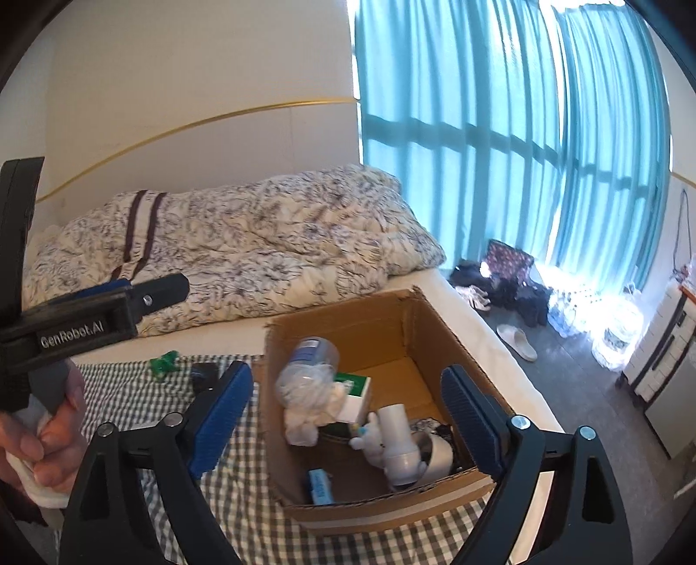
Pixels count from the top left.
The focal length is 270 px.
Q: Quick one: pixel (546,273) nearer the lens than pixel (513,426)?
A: no
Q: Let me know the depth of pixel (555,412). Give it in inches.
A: By my estimate, pixel (555,412) is 33.1 inches from the camera.
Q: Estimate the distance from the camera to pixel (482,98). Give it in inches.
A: Seen from the camera, pixel (482,98) lies at a depth of 44.6 inches.
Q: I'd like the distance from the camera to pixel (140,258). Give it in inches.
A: Pixel (140,258) is at a depth of 29.2 inches.
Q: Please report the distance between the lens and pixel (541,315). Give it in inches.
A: The estimated depth of pixel (541,315) from the camera is 52.7 inches.
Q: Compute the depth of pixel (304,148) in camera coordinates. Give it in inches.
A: In camera coordinates, pixel (304,148) has a depth of 44.6 inches.
